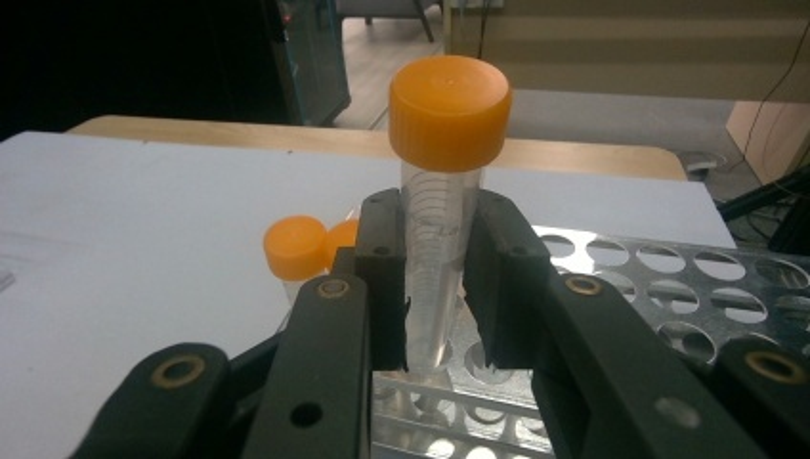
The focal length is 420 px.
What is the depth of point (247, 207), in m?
0.376
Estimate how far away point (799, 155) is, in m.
1.278
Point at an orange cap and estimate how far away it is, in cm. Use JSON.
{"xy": [451, 92], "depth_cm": 6.0}
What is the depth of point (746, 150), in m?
1.630
